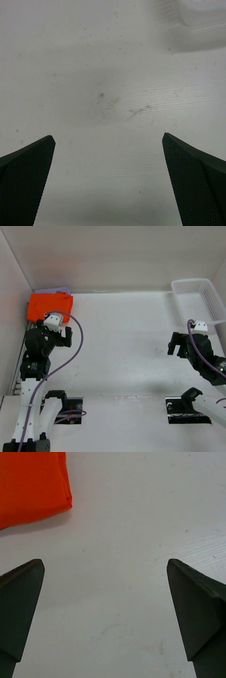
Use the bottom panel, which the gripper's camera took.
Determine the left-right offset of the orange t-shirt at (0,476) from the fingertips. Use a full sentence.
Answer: The left/right displacement of the orange t-shirt at (0,476) relative to the tool tip is 20.3 centimetres left.
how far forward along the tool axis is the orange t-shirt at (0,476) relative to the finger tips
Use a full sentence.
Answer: For the fingertips to be even with the orange t-shirt at (0,476), the arm must advance 28.2 centimetres.
